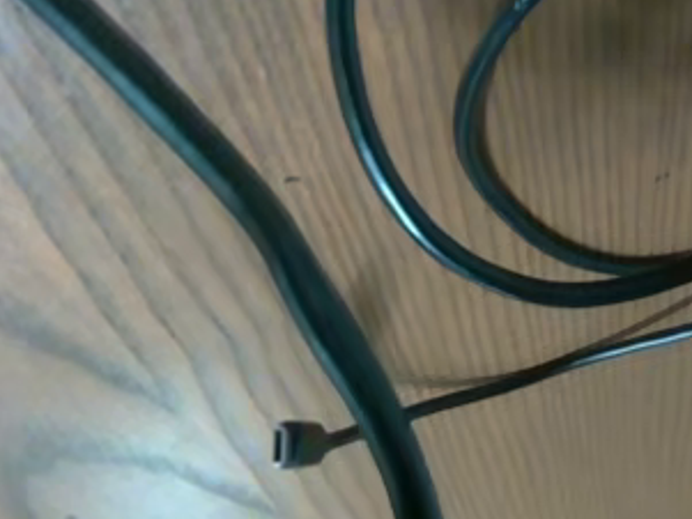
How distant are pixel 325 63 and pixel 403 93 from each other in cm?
1.7

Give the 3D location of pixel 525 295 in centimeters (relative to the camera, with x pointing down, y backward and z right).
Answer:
(0.9, -19.5, 4.8)

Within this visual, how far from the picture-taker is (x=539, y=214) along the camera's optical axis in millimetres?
184

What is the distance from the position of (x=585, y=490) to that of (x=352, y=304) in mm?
175

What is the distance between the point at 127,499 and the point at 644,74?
0.199m

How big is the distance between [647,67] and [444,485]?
7.11 inches

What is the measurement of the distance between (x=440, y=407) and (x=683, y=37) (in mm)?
133

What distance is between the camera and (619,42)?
151 millimetres

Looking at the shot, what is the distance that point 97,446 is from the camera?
22.4 cm

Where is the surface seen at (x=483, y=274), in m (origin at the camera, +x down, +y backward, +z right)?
(0.004, -0.184, 0.035)

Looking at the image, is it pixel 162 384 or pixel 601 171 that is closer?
pixel 601 171

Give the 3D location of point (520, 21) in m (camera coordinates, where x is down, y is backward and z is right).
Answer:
(-0.046, -0.145, 0.034)

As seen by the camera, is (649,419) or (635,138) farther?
(649,419)

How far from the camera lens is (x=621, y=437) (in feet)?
0.915

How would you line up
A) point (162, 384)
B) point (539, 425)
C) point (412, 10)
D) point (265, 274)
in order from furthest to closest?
point (539, 425) → point (162, 384) → point (265, 274) → point (412, 10)

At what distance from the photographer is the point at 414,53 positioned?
148 millimetres

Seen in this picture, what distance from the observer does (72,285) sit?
17.8cm

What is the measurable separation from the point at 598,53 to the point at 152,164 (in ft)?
0.307

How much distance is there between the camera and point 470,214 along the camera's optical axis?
0.591 feet

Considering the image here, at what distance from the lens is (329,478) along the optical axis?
260mm

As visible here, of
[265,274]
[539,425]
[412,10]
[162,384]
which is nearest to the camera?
[412,10]

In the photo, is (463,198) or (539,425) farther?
(539,425)

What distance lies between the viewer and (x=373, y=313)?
0.201 meters
